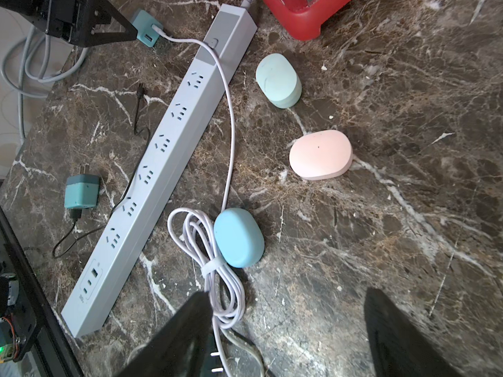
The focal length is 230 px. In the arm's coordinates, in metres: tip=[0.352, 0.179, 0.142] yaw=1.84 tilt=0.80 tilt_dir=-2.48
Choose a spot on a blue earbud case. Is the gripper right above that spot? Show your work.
Blue earbud case: at (240, 238)
Going straight down, the gripper lands at: (340, 266)
Gap right in the image ≈ -0.090 m
Gap up in the image ≈ 0.024 m
Image right, in the arm's axes = (cos(yaw), sin(yaw)) = (cos(1.84), sin(1.84)) = (-0.266, 0.964)
Image up, in the arm's axes = (-sin(yaw), cos(yaw)) = (-0.964, -0.266)
Move = gap right · image right + gap up · image up = -0.090 · (-0.266, 0.964) + 0.024 · (-0.964, -0.266) = (0.001, -0.093) m
Goal = tip + move = (0.352, 0.179) + (0.001, -0.093) = (0.353, 0.086) m
Distance to move = √(0.001² + (-0.093)²) = 0.093 m
Lined up (within 0.02 m)? 0.093 ≥ 0.02, so no
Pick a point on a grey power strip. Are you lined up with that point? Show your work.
Grey power strip: at (156, 151)
Going straight down, the gripper lands at: (340, 266)
Gap right in the image ≈ -0.215 m
Gap up in the image ≈ 0.120 m
Image right, in the arm's axes = (cos(yaw), sin(yaw)) = (cos(1.84), sin(1.84)) = (-0.266, 0.964)
Image up, in the arm's axes = (-sin(yaw), cos(yaw)) = (-0.964, -0.266)
Move = gap right · image right + gap up · image up = -0.215 · (-0.266, 0.964) + 0.120 · (-0.964, -0.266) = (-0.058, -0.239) m
Goal = tip + move = (0.352, 0.179) + (-0.058, -0.239) = (0.294, -0.060) m
Distance to move = √((-0.058)² + (-0.239)²) = 0.246 m
Lined up (within 0.02 m)? 0.246 ≥ 0.02, so no
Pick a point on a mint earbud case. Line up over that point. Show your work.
Mint earbud case: at (278, 80)
Going straight down, the gripper lands at: (340, 266)
Gap right in the image ≈ -0.051 m
Gap up in the image ≈ 0.176 m
Image right, in the arm's axes = (cos(yaw), sin(yaw)) = (cos(1.84), sin(1.84)) = (-0.266, 0.964)
Image up, in the arm's axes = (-sin(yaw), cos(yaw)) = (-0.964, -0.266)
Move = gap right · image right + gap up · image up = -0.051 · (-0.266, 0.964) + 0.176 · (-0.964, -0.266) = (-0.156, -0.096) m
Goal = tip + move = (0.352, 0.179) + (-0.156, -0.096) = (0.196, 0.083) m
Distance to move = √((-0.156)² + (-0.096)²) = 0.183 m
Lined up before moving (within 0.02 m)? 0.183 ≥ 0.02, so no
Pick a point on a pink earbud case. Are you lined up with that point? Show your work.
Pink earbud case: at (321, 156)
Going straight down, the gripper lands at: (340, 266)
Gap right in the image ≈ -0.007 m
Gap up in the image ≈ 0.091 m
Image right, in the arm's axes = (cos(yaw), sin(yaw)) = (cos(1.84), sin(1.84)) = (-0.266, 0.964)
Image up, in the arm's axes = (-sin(yaw), cos(yaw)) = (-0.964, -0.266)
Move = gap right · image right + gap up · image up = -0.007 · (-0.266, 0.964) + 0.091 · (-0.964, -0.266) = (-0.086, -0.031) m
Goal = tip + move = (0.352, 0.179) + (-0.086, -0.031) = (0.266, 0.148) m
Distance to move = √((-0.086)² + (-0.031)²) = 0.091 m
Lined up (within 0.02 m)? 0.091 ≥ 0.02, so no
